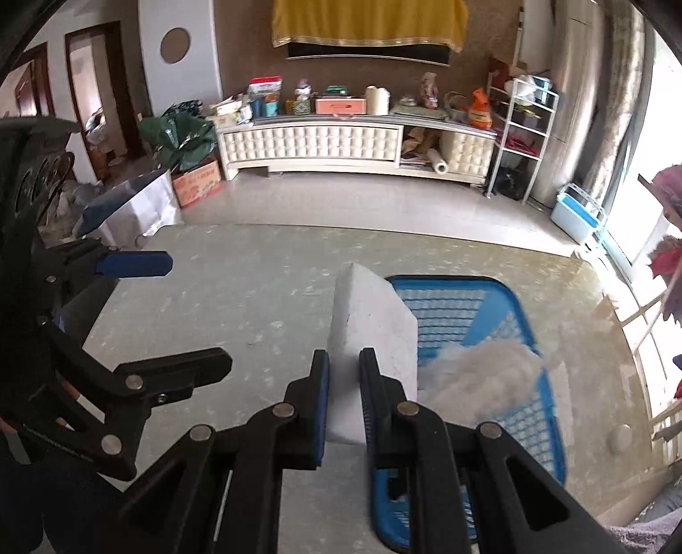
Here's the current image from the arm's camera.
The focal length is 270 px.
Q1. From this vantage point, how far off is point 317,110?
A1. 51.7 inches.

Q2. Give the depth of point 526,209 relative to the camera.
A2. 57.3 inches.

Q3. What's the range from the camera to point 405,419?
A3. 2.8 inches.

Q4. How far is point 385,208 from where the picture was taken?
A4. 54.5 inches.

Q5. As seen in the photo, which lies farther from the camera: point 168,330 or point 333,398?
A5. Point 168,330.

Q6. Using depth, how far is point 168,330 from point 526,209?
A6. 76.3 inches.

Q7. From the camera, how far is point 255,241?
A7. 20.7 inches.

